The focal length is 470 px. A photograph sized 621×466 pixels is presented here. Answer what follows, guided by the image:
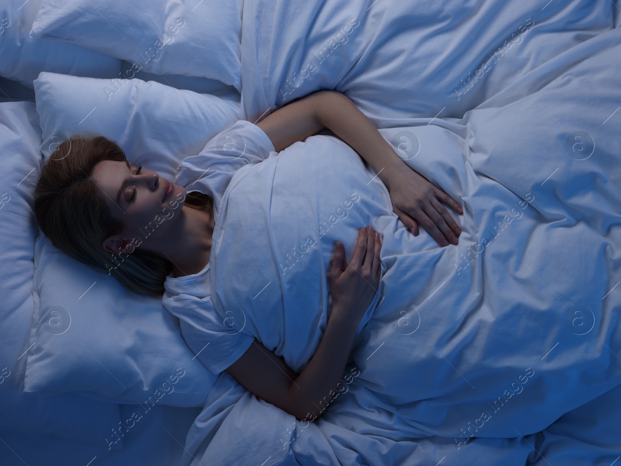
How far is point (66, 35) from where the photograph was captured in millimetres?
1241

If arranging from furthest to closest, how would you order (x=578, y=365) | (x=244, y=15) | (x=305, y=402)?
(x=244, y=15), (x=305, y=402), (x=578, y=365)

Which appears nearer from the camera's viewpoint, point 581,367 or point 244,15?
point 581,367

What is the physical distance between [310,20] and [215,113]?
0.38 metres

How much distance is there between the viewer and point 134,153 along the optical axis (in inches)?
52.7

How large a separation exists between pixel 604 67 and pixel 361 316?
822mm

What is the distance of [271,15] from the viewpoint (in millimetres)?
1375

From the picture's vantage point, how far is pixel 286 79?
4.55ft

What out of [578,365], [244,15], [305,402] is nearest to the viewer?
[578,365]

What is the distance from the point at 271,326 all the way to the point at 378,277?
296 mm

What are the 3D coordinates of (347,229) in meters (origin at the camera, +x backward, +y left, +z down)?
(-1.16, -0.09, -0.01)

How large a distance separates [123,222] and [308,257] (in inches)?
18.4

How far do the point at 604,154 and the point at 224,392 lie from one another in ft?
3.54

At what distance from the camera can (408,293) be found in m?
1.12

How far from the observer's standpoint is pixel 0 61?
1270 millimetres

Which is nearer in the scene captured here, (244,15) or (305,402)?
(305,402)

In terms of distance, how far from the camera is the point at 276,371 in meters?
1.21

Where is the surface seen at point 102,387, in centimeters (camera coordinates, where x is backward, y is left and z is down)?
(-114, 50, 37)

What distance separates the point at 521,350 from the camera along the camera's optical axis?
103cm

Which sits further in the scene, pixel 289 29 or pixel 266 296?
pixel 289 29

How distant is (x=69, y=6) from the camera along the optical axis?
1228 millimetres

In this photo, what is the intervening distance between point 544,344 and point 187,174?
3.26ft

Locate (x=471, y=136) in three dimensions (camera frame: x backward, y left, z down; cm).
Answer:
(-123, -42, -25)
